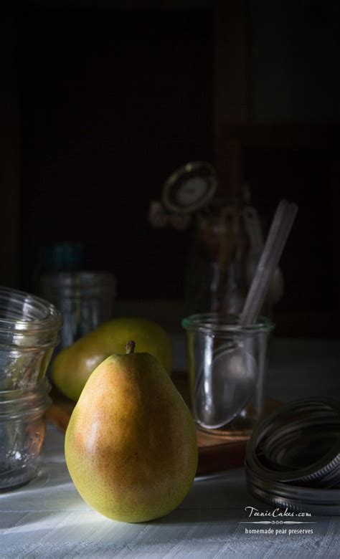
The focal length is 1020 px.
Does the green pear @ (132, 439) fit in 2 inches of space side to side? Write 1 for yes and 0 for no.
0

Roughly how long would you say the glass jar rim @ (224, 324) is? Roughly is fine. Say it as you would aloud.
three inches

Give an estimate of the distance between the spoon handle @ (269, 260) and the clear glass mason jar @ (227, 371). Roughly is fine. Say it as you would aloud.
three inches

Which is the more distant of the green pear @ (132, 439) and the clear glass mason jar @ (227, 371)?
the clear glass mason jar

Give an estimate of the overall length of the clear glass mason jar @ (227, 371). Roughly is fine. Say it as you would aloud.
three inches

